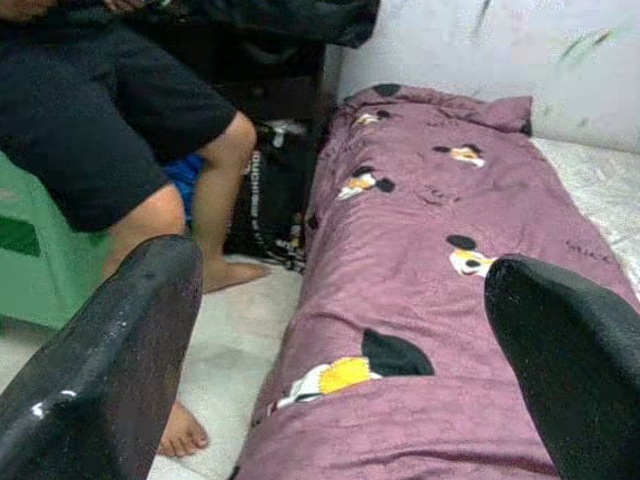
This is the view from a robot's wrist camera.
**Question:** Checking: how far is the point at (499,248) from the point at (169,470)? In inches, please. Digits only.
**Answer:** 28.0

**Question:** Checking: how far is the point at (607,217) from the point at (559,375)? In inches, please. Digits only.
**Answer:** 43.0

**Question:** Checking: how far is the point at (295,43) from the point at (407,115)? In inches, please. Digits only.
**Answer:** 16.1

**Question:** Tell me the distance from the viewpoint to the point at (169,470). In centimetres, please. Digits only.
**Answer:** 82.5

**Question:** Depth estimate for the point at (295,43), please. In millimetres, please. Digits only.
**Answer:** 1033

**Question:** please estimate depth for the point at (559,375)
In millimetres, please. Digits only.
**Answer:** 77

